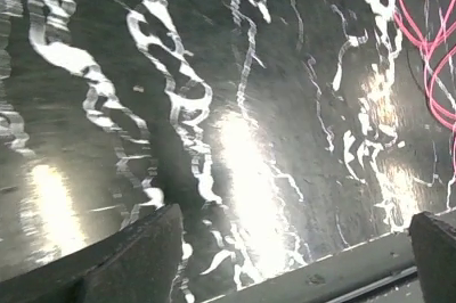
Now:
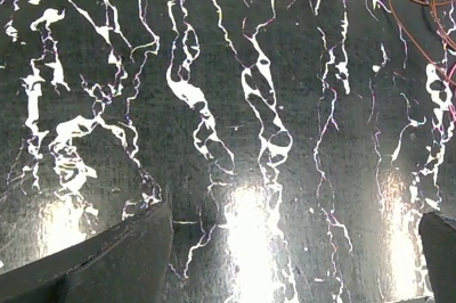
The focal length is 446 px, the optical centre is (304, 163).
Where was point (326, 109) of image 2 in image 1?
[244, 44]
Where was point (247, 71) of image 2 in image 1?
[138, 16]
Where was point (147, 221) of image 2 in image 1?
on the gripper
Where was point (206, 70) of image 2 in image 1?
[84, 24]
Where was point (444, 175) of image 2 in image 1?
[397, 96]
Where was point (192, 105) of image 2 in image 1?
[77, 71]
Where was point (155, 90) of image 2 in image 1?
[27, 61]
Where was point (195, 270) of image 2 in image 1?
hidden
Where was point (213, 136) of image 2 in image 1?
[111, 103]
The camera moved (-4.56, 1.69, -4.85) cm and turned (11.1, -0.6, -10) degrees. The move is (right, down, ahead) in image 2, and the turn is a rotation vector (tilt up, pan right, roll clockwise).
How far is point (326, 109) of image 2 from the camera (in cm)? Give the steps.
Match in image 1: (244, 44)
Lens distortion: small
Corrected for the turn = (244, 44) rotated by (-11.1, 0.6, 10) degrees = (264, 125)
Parallax in x = 264 − 326 = -62 px
Pixels from centre = 264 − 304 = -40 px
Depth = (focal length × move right − pixels from centre × move ahead) / parallax = (446 × (-4.56) − (-40) × (-4.85)) / (-62) = (-2033.76 − 194) / (-62) = -2227.76 / (-62) = 35.9 cm
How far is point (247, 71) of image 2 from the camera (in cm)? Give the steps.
Match in image 1: (138, 16)
Lens distortion: small
Corrected for the turn = (138, 16) rotated by (-11.1, 0.6, 10) degrees = (170, 83)
Parallax in x = 170 − 247 = -77 px
Pixels from centre = 170 − 304 = -134 px
Depth = (focal length × move right − pixels from centre × move ahead) / parallax = (446 × (-4.56) − (-134) × (-4.85)) / (-77) = (-2033.76 − 649.9) / (-77) = -2683.66 / (-77) = 34.9 cm
